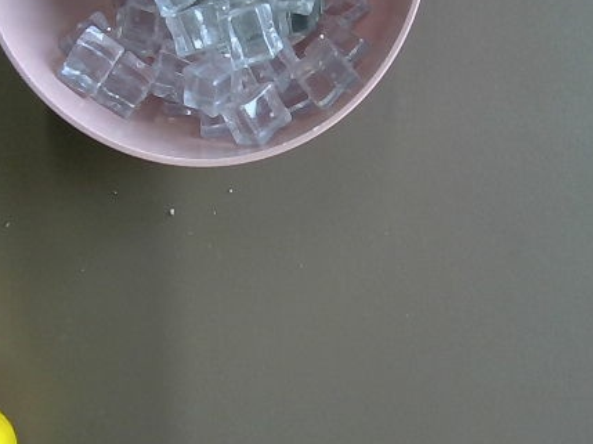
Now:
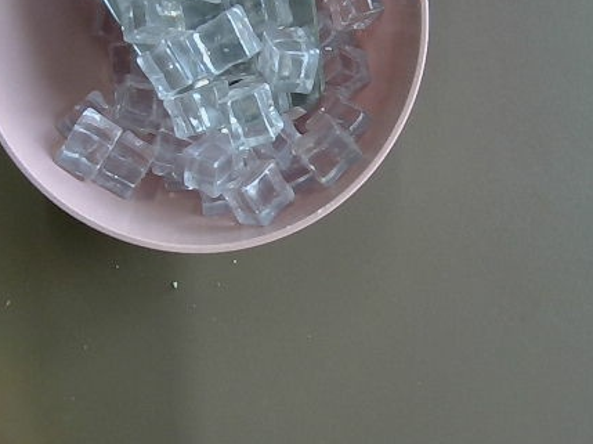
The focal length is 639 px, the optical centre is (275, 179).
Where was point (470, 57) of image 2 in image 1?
out of view
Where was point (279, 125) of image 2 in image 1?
[279, 45]
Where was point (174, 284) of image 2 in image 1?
[171, 210]
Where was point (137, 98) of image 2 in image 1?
[139, 20]
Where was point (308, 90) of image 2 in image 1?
[309, 12]
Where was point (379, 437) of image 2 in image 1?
[365, 365]
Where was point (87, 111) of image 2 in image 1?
[90, 29]
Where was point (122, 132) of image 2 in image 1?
[123, 51]
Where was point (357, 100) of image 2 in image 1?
[356, 29]
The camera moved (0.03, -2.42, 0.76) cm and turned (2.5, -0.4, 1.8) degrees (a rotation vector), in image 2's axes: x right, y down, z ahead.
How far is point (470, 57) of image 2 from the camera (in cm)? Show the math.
Same point in image 1: out of view, so can't triangulate
Depth by eye ≈ 37.2 cm
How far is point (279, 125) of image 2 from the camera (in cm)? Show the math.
Same point in image 1: (279, 45)
Lens distortion: small
Without the rotation = (279, 45) rotated by (-2.5, 0.4, -1.8) degrees = (280, 74)
Disparity in y = 74 − 125 = -51 px
Pixels from centre = 74 − 179 = -105 px
Depth = (focal length × move down − pixels from centre × move ahead) ÷ disparity = (639 × (-2.42) − (-105) × 0.76) ÷ (-51) = (-1546.38 − (-79.8)) ÷ (-51) = -1466.58 ÷ (-51) = 28.8 cm
